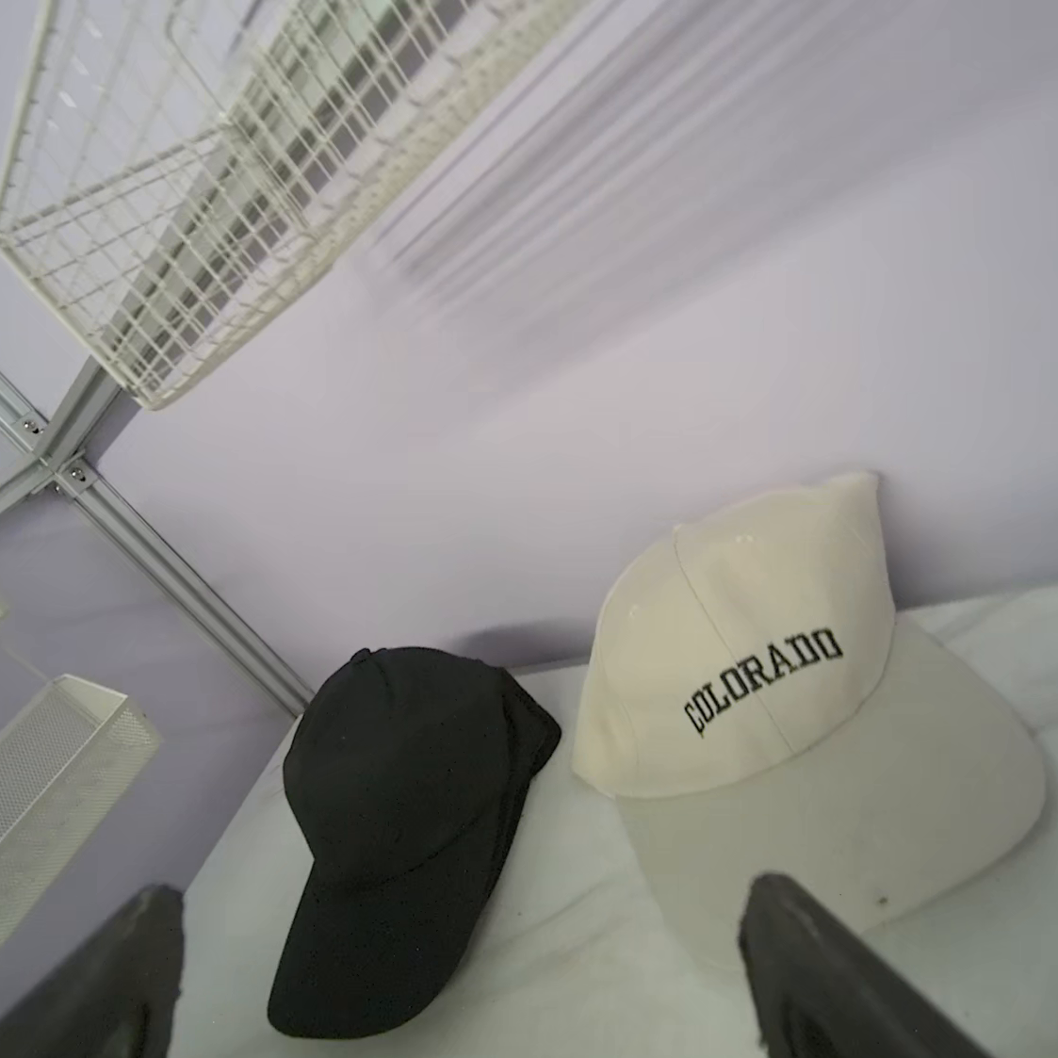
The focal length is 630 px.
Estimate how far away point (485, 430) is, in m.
0.432
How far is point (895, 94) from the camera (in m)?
0.242
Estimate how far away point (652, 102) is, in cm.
27.7
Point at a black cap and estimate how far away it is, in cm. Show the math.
Location: (421, 743)
Opposite edges: (290, 806), (490, 894)
Apparent span = √((490 − 290)² + (894 − 806)²) = 219 px
True span ≈ 14.5 cm
Depth = focal length × true span / apparent span = 630 × 14.5 / 219 = 41.7 cm
